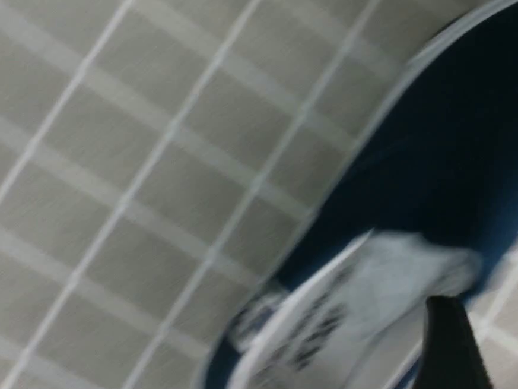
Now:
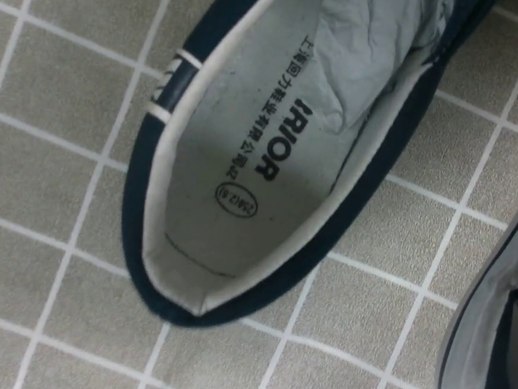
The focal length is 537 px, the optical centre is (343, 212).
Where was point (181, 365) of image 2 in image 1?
out of view
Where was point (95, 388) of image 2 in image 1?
out of view
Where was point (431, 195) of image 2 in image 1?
hidden
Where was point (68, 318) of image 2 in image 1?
out of view
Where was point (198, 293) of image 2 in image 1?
out of view
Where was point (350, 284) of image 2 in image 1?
out of view
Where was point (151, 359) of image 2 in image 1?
out of view
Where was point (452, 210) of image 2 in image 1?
hidden
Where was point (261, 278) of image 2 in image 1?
out of view
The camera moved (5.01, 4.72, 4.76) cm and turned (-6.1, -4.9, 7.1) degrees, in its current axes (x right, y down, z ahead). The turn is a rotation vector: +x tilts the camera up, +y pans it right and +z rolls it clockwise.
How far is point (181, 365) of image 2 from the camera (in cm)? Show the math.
Same point in image 1: out of view, so can't triangulate
Depth by eye ≈ 23.0 cm
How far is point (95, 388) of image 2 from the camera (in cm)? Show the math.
Same point in image 1: out of view, so can't triangulate
Depth by eye ≈ 23.0 cm
